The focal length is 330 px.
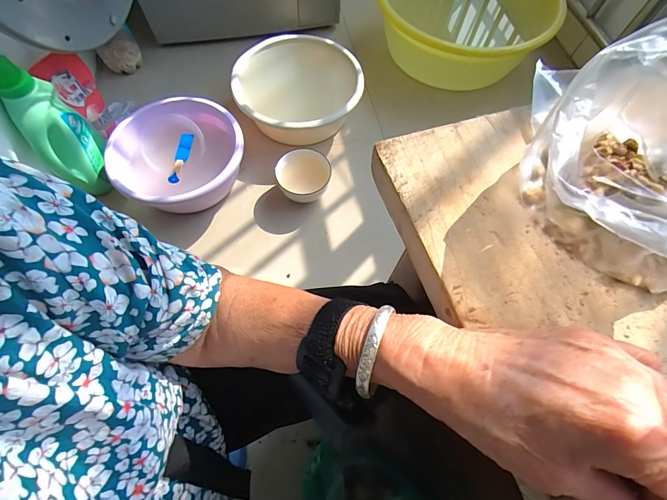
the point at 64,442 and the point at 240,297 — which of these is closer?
the point at 64,442

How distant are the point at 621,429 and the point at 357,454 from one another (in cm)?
52.7

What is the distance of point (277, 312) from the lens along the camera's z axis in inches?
9.43

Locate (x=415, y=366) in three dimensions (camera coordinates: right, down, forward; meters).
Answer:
(0.042, 0.060, 0.169)

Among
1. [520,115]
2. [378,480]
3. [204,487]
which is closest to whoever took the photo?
[520,115]

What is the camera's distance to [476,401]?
151 millimetres

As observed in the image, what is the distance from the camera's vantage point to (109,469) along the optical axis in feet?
0.690

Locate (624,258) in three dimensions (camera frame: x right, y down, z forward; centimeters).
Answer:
(18.5, 0.5, 21.0)

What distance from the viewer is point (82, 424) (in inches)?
7.38

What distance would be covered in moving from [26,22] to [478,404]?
3.013 ft

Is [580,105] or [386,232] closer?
[580,105]

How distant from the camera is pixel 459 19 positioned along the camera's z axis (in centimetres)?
178.7

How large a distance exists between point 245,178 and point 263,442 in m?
0.629

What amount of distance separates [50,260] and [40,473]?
111 mm

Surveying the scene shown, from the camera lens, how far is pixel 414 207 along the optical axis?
0.232 meters

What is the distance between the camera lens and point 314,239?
81.6cm

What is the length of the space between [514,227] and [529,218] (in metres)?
0.015

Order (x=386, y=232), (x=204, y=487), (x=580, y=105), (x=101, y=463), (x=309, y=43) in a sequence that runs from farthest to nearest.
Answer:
(x=309, y=43) → (x=386, y=232) → (x=204, y=487) → (x=101, y=463) → (x=580, y=105)

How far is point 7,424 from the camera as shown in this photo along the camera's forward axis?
0.516 ft

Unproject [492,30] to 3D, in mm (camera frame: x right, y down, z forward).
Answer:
(702, -971, 1460)

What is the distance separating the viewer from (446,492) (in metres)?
0.537

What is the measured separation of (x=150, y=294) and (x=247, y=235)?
60.3 centimetres

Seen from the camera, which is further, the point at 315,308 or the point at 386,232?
the point at 386,232
